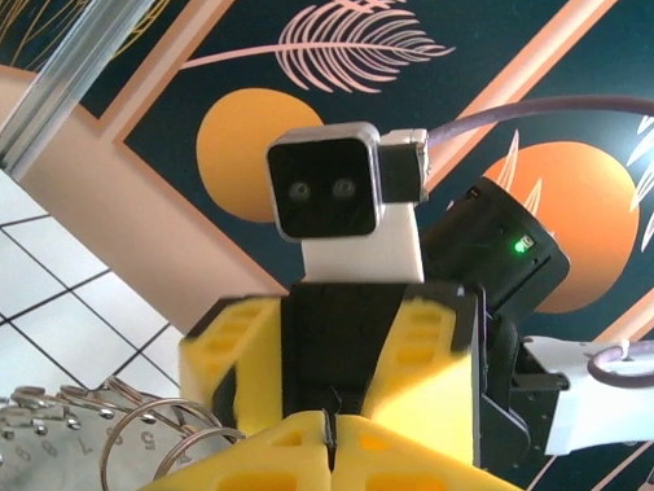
(1) Does point x=88, y=364 appear closer to the camera than point x=284, y=472 in this picture?
Solution: No
(2) So how far is point x=88, y=364 from point x=264, y=194? Round it. Write numbers in words.
Solution: Thirty-two centimetres
(3) Depth estimate for point x=264, y=194, please. Round it. Write numbers in words.
Solution: Seventy centimetres
(4) Which is nearest the camera out of point x=355, y=276 and point x=159, y=250?
Solution: Point x=355, y=276
(5) What's the range from the camera to point x=18, y=331? Round it. Write numbers in words.
Solution: Forty-five centimetres
